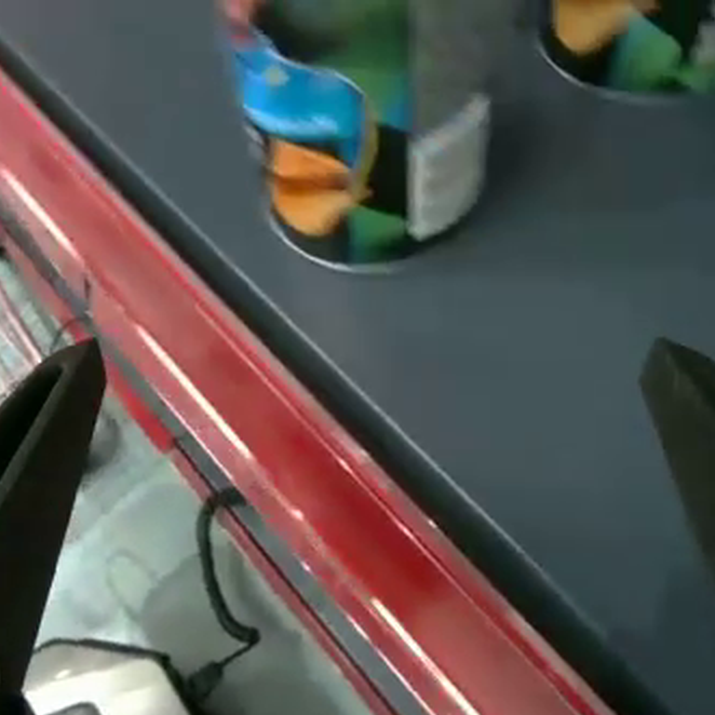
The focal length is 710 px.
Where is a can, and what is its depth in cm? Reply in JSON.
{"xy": [363, 72], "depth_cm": 13.8}
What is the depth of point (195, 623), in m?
1.06
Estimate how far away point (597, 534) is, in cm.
16.2
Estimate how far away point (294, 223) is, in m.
0.19
